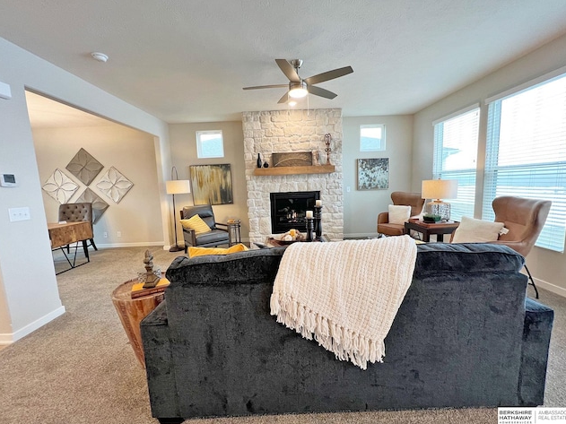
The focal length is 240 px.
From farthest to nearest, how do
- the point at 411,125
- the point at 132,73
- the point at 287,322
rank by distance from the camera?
the point at 411,125 > the point at 132,73 > the point at 287,322

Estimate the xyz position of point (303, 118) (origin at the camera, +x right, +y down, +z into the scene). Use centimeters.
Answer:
(39, -175, 454)

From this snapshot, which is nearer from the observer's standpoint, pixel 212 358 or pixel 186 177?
pixel 212 358

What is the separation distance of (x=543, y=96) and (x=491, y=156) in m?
0.81

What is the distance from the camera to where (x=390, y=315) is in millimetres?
1072

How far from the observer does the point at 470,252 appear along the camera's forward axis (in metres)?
1.13

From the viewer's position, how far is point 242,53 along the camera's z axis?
2.40m

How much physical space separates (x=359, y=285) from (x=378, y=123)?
190 inches

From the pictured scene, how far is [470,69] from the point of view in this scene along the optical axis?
9.71ft

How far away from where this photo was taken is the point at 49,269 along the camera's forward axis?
7.82 feet

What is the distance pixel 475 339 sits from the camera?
1166 millimetres

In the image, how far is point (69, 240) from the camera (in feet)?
12.5

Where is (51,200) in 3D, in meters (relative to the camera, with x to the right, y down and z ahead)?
(-4.78, -0.24, 5.02)

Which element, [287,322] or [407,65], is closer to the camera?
[287,322]

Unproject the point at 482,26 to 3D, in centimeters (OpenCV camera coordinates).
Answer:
(175, -163, 210)

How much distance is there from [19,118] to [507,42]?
4.63 meters

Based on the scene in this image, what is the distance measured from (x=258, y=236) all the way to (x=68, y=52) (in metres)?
3.55

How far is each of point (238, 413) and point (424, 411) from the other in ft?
3.23

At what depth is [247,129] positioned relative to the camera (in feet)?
14.8

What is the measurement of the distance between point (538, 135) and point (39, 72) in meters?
5.12

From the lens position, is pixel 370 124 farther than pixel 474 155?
Yes

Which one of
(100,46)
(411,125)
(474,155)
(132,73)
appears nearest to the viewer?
(100,46)

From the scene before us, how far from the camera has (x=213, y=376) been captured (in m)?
1.21
